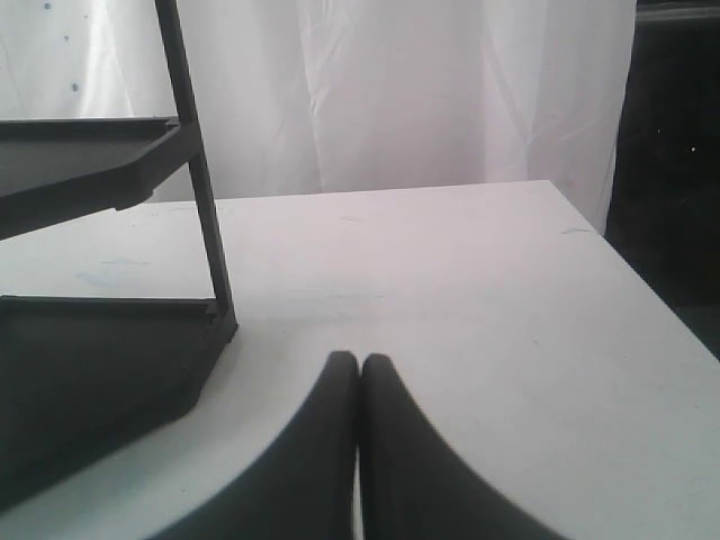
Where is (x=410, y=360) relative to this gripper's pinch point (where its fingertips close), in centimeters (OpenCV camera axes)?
(3.8, 4.9, 28.1)

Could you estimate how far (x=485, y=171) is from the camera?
2.268 ft

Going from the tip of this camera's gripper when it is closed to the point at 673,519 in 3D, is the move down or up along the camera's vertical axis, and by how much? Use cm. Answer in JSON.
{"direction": "down", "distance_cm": 11.7}

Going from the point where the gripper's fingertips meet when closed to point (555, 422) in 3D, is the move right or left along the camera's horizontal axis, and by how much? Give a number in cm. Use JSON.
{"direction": "right", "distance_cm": 12.6}

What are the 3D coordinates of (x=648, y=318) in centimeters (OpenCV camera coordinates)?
(22.1, 5.4, 42.7)

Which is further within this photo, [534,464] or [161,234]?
[161,234]

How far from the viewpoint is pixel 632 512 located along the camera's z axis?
1.012 feet

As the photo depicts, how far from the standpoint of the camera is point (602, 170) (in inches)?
26.66

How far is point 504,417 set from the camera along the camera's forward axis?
359 mm

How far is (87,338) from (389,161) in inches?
15.84

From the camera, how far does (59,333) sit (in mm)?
431

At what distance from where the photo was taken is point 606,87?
0.614 metres

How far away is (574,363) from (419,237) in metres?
0.201

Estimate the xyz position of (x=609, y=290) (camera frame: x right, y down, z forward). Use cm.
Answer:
(20.4, 3.5, 45.6)

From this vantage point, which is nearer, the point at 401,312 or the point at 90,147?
the point at 90,147

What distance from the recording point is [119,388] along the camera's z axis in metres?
0.370

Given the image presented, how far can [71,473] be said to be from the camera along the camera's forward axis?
0.339 m

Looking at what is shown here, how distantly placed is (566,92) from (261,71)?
34.3 cm

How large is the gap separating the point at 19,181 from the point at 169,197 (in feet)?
1.544

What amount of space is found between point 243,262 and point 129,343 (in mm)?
145

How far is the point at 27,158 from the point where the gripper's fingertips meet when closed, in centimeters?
27.0

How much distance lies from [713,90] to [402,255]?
0.544 metres

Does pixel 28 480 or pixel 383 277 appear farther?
pixel 383 277

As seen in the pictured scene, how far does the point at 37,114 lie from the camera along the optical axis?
691mm

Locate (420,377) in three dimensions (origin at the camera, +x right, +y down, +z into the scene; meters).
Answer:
(0.043, 0.090, 0.388)

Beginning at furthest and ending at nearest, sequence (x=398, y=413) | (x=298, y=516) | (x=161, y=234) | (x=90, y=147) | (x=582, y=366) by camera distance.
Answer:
(x=161, y=234) → (x=582, y=366) → (x=90, y=147) → (x=398, y=413) → (x=298, y=516)

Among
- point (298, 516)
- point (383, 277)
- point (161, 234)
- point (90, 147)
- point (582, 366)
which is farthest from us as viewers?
point (161, 234)
